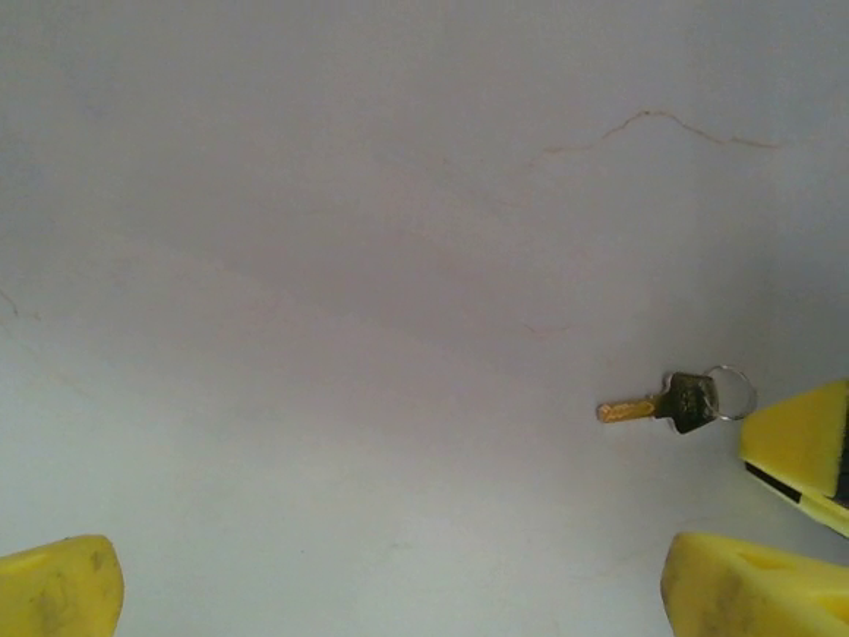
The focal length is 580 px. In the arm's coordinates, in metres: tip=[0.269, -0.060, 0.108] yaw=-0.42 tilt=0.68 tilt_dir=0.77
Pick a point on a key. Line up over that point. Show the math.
Key: at (688, 401)
Where the gripper would land: (306, 513)
Offset right in the picture: about 0.146 m
Offset up in the picture: about 0.036 m
Picture right, in the arm's axes = (cos(yaw), sin(yaw)) = (cos(-0.42), sin(-0.42)) = (0.913, -0.408)
Picture up, in the arm's axes = (-sin(yaw), cos(yaw)) = (0.408, 0.913)
Move = offset right * picture right + offset up * picture up = 0.146 * (0.913, -0.408) + 0.036 * (0.408, 0.913) = (0.148, -0.027) m
Target = tip + move = (0.269, -0.060) + (0.148, -0.027) = (0.417, -0.087) m
Length of the move = sqrt(0.148^2 + (-0.027)^2) = 0.150 m
Already lined up (within 0.02 m)? 0.150 >= 0.02, so no
